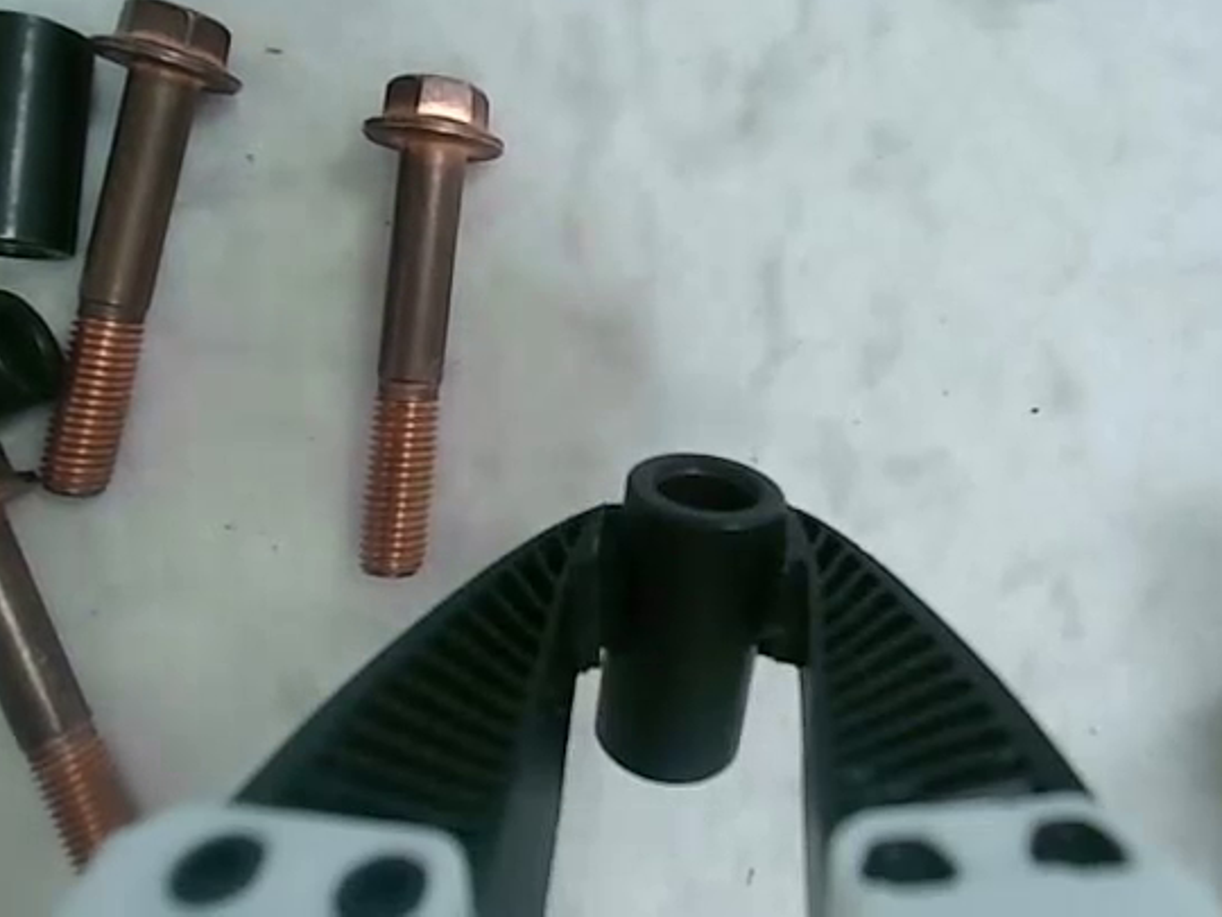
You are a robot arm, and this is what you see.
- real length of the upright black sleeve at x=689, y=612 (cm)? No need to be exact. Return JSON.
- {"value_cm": 4}
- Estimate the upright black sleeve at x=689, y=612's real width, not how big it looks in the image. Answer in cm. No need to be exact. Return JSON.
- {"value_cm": 2}
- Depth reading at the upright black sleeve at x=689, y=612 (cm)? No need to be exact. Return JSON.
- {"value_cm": 12}
